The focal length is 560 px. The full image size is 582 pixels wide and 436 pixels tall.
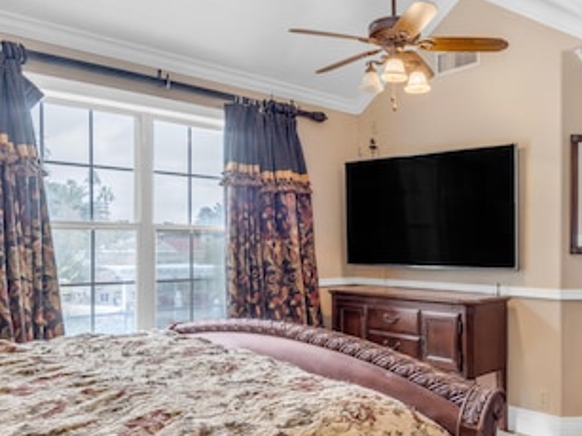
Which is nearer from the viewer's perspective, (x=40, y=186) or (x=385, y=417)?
(x=385, y=417)

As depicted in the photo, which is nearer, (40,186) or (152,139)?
(40,186)

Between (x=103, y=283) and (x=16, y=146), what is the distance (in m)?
0.95

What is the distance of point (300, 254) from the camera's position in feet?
13.5

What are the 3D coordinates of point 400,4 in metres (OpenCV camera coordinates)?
(0.81, -1.52, 3.99)

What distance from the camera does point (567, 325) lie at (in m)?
3.27

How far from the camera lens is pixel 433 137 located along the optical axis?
4137 millimetres

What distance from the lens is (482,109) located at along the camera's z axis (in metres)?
3.81

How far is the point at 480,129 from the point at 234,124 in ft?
5.64

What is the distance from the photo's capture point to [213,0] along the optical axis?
3526 mm

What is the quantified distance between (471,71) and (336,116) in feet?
3.87

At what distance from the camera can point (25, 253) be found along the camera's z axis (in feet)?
10.1

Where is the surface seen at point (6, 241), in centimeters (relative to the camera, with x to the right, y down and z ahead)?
(-139, 13, 303)

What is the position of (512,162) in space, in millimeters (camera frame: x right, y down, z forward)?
(1452, -364, 3473)

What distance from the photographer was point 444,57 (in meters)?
4.10

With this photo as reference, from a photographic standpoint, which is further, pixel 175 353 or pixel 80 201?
pixel 80 201

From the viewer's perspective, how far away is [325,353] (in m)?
1.83

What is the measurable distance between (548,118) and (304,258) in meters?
1.96

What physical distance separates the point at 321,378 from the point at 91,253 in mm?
2425

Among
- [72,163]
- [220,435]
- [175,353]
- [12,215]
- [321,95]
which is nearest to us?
[220,435]

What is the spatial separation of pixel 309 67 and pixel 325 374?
2.96 metres

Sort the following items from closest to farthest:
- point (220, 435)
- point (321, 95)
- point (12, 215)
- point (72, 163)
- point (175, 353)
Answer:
point (220, 435) < point (175, 353) < point (12, 215) < point (72, 163) < point (321, 95)

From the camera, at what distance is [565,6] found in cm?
263
